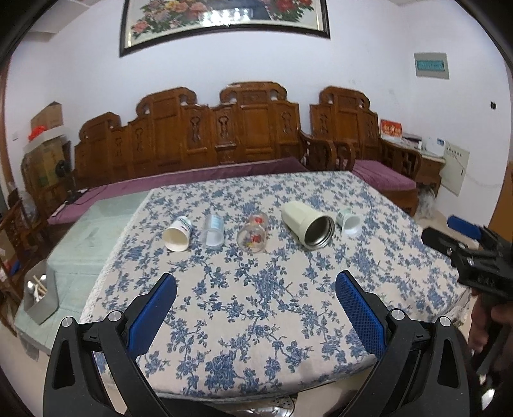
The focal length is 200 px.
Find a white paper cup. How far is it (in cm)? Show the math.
Position in the image: (177, 233)
Edges: (170, 225), (189, 245)
Size in the image = √((189 − 170)² + (245 − 225)²) = 28 px
Physical size ≈ 6.7 cm
Depth = focal length × physical size / size in the image = 200 × 6.7 / 28 = 47.9 cm
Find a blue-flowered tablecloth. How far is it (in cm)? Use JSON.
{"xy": [256, 304], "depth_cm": 33.8}
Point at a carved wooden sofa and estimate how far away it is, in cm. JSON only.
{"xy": [224, 134], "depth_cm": 140.1}
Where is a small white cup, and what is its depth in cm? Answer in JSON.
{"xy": [348, 221], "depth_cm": 50.3}
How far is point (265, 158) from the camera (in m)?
1.49
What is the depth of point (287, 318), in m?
0.31
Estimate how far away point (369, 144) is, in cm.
150.4
